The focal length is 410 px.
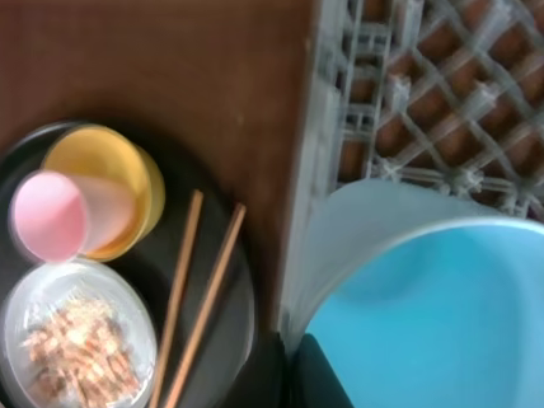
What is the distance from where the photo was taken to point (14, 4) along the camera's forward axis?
0.456 meters

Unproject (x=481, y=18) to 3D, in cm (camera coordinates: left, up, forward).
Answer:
(-16.6, 14.7, 31.7)

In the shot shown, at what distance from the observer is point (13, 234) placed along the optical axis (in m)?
0.467

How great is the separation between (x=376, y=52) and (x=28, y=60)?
0.371 metres

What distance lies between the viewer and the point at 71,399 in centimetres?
44.3

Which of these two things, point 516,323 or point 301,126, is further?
point 301,126

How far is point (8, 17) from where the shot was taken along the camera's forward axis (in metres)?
0.459

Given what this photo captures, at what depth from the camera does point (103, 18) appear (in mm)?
426

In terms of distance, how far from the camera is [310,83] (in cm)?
27.2

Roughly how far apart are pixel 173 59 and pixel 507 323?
0.375 meters

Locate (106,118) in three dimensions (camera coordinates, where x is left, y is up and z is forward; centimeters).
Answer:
(17.0, 8.8, 42.9)

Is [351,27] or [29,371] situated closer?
[351,27]

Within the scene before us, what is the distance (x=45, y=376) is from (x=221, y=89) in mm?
361

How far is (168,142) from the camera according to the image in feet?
1.346

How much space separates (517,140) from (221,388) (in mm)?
345

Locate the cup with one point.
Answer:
[456,318]

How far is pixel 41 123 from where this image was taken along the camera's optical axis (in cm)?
45.2
